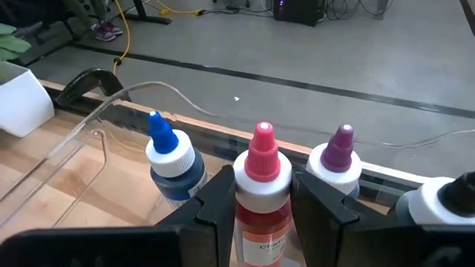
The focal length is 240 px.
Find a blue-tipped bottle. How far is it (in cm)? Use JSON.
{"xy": [177, 170], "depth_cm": 14.8}
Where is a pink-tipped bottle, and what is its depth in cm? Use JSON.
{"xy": [263, 167], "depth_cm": 9.5}
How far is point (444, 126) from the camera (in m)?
1.28
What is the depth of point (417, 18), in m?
2.14
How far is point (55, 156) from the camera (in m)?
0.28
